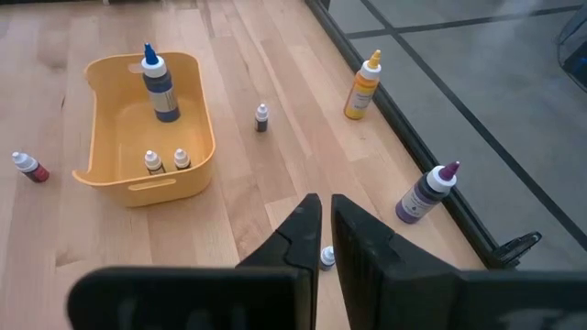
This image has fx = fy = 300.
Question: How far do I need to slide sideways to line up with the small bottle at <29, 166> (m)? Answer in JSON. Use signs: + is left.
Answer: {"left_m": 0.317}

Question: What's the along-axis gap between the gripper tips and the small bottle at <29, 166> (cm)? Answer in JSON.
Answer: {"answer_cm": 22.6}

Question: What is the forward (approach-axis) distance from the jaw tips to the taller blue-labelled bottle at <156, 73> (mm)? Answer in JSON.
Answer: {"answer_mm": 294}

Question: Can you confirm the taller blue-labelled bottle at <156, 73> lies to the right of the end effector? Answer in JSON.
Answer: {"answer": false}

